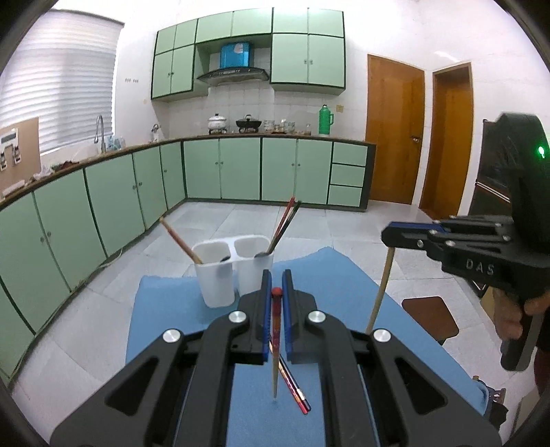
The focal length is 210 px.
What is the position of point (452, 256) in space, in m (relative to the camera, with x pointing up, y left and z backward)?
(-0.018, -0.103, -0.091)

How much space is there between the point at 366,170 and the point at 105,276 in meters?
2.578

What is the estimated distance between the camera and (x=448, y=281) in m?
1.158

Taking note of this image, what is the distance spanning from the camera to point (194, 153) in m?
2.212

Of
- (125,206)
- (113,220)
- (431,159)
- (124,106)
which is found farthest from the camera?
(431,159)

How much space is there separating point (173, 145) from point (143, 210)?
842 mm

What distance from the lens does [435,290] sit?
1.098 metres

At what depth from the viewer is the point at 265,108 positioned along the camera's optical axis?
2403mm

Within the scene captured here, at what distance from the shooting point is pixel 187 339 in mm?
65

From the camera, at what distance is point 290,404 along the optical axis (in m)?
0.228

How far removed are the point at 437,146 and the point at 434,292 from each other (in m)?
2.208

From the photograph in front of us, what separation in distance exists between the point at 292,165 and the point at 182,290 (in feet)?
6.326

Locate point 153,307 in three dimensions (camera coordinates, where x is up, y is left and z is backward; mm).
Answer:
(-181, 269, -381)

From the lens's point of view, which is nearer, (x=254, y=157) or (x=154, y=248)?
(x=154, y=248)

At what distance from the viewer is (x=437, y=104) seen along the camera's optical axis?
189.9 centimetres

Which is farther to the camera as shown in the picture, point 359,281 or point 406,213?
point 406,213

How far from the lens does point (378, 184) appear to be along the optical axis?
2674mm

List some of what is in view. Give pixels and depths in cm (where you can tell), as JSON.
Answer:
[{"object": "red-topped chopstick", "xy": [275, 344]}, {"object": "blue desk", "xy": [344, 285], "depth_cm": 47.8}, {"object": "white twin holder", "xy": [234, 268], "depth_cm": 37.9}]
